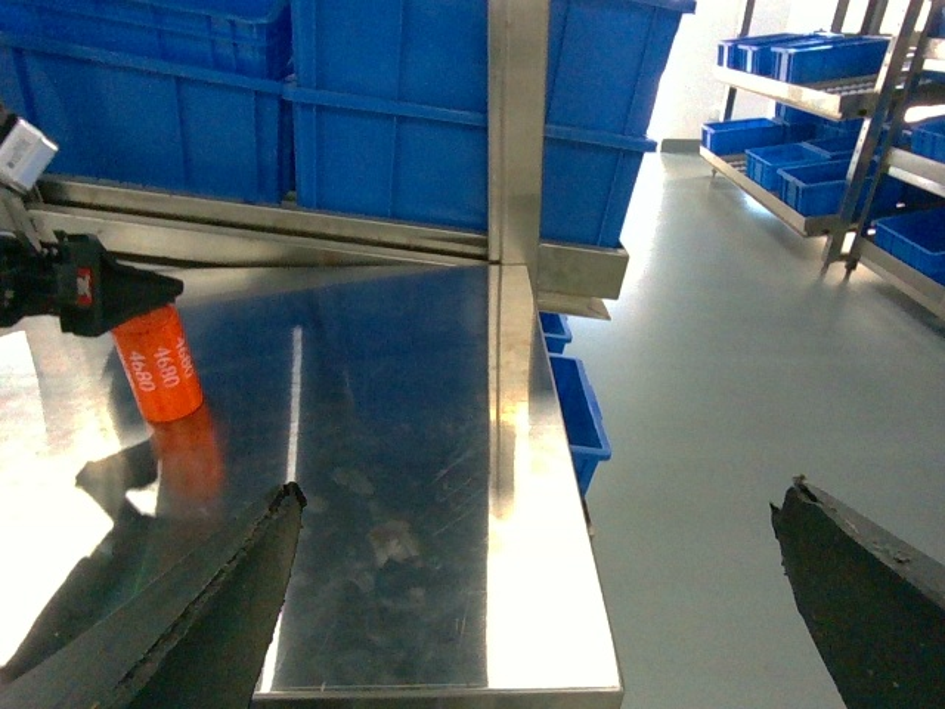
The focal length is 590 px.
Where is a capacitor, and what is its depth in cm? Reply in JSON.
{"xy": [163, 377], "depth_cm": 45.4}
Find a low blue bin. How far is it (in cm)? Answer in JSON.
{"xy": [585, 415], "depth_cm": 121.4}
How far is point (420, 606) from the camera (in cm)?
32.7
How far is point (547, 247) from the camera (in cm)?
81.2
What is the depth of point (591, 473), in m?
1.095
